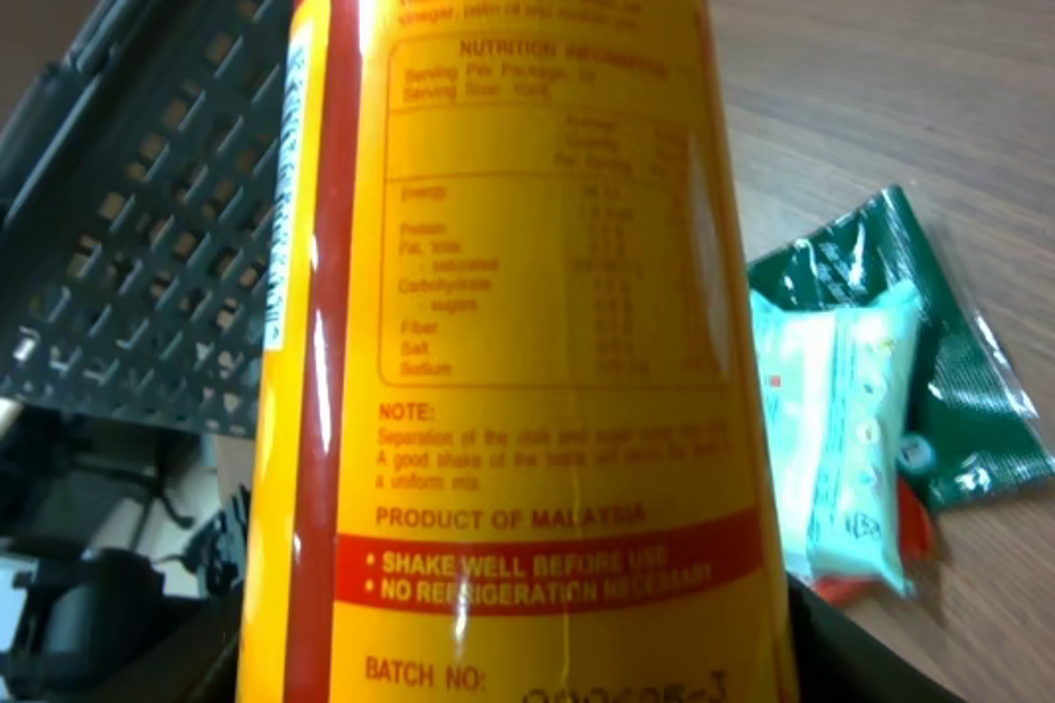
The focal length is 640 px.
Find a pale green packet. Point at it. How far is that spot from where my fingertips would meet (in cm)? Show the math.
Where the fingertips would meet: pixel (525, 581), depth ≈ 9.5 cm
Pale green packet: pixel (834, 354), depth ≈ 27.0 cm
Ahead = object depth - fingertip depth = 27.0 - 9.5 = 17.5 cm
Right of the fingertips ≈ 13.0 cm
Down from the fingertips ≈ -3.1 cm
Total distance = sqrt(ahead^2 + right^2 + down^2) = sqrt(17.5^2 + 13.0^2 + (-3.1)^2) = 22.0 cm
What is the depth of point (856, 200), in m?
0.331
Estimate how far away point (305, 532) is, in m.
0.065
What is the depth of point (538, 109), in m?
0.069
